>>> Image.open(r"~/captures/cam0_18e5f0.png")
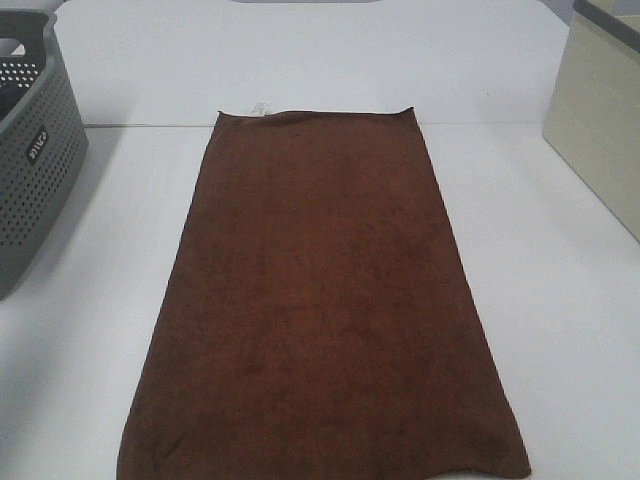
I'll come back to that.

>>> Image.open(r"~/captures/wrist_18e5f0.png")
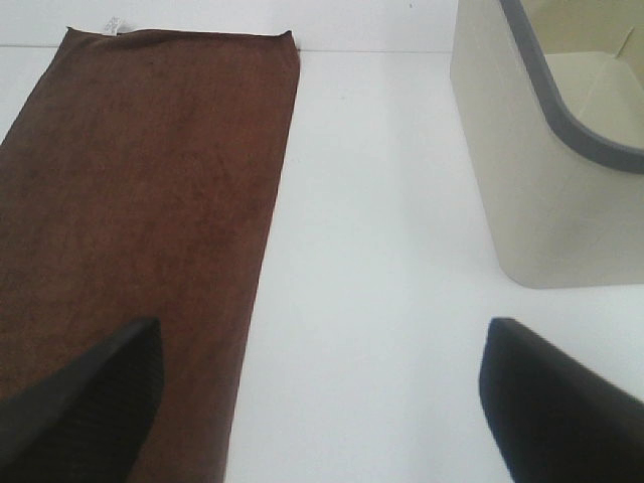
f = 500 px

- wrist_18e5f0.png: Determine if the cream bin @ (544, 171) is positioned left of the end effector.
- No
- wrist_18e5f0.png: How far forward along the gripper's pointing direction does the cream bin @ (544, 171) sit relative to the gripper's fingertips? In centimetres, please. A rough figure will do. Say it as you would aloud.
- Twenty-three centimetres
